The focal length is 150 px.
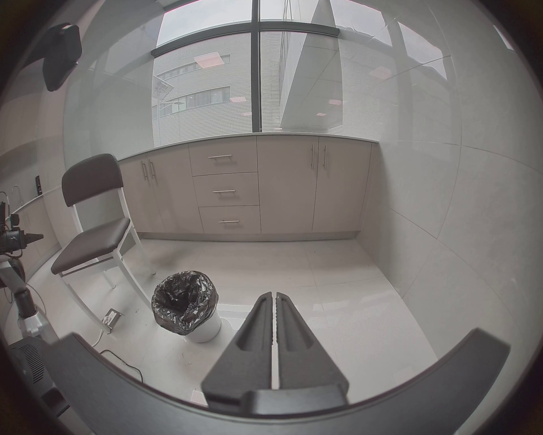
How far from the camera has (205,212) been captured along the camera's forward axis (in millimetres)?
1010

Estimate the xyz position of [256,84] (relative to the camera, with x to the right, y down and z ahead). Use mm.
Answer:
(-126, -1136, 978)

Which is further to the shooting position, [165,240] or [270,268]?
[165,240]

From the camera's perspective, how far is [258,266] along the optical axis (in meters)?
0.922

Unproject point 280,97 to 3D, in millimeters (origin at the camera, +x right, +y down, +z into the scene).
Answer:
(85, -1084, 1093)

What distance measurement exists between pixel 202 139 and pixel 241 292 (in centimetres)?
93.1

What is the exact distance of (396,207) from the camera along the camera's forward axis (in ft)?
2.227

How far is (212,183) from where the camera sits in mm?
916

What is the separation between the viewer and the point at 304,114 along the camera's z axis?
1.168 metres

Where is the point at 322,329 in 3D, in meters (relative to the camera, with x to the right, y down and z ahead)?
(0.229, 0.494, 0.529)

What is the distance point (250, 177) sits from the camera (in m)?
0.901

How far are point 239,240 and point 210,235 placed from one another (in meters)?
0.248

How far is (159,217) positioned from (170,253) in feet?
1.028

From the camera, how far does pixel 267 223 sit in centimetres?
104.2

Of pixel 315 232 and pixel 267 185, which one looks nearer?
pixel 267 185

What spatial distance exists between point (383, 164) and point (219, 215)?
116.0 centimetres

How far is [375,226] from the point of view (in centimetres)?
88.6

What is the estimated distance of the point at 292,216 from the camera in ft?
3.344

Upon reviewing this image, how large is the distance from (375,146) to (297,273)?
0.976 metres

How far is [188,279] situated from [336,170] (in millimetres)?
1002

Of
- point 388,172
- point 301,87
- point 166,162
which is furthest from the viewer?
point 301,87

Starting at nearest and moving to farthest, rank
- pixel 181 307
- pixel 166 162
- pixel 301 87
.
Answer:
1. pixel 181 307
2. pixel 166 162
3. pixel 301 87
